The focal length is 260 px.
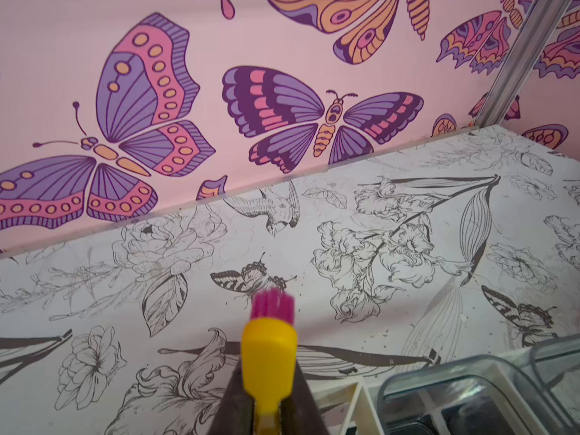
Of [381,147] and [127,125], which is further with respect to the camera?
[381,147]

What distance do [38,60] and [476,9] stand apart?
60.2 centimetres

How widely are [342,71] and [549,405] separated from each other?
393mm

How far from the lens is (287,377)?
2.76 inches

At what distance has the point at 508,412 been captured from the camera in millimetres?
134

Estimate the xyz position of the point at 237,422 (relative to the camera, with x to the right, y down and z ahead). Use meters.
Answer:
(-0.013, 0.047, 0.063)

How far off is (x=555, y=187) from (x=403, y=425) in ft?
1.45

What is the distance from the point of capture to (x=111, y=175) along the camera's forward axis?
328mm

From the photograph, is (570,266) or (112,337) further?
(570,266)

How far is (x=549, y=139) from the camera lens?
0.55 m

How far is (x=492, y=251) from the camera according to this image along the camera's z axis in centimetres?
33.7

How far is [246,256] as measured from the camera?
0.31 metres

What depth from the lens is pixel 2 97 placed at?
0.787 ft

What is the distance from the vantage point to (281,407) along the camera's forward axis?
7.1cm

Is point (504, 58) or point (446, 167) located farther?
point (504, 58)

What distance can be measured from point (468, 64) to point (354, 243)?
0.41 metres

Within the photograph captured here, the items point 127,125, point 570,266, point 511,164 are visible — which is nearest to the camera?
point 127,125

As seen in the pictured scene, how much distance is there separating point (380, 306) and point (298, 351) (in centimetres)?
9.7

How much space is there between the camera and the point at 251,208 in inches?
14.64

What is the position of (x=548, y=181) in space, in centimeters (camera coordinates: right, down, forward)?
(40.2, -5.2, 44.6)

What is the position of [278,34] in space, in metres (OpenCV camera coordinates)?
(-0.016, -0.215, 0.329)

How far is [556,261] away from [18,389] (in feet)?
1.83

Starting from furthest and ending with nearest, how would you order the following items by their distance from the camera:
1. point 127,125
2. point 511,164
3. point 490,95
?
point 490,95 → point 511,164 → point 127,125
